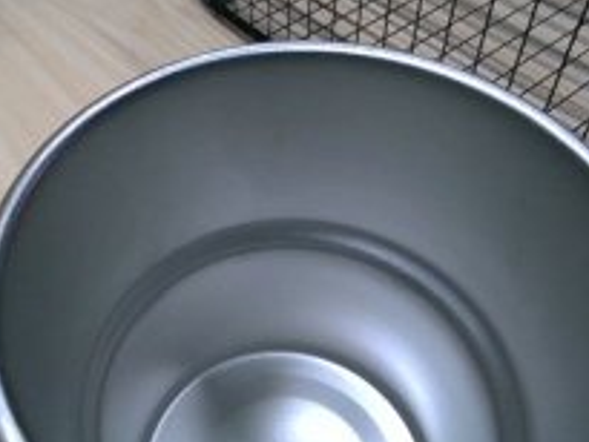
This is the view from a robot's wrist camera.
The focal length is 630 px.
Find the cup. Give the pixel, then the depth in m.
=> column 277, row 256, 0.109 m
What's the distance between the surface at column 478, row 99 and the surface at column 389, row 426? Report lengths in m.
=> 0.061
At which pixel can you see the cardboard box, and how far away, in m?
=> no cardboard box in view
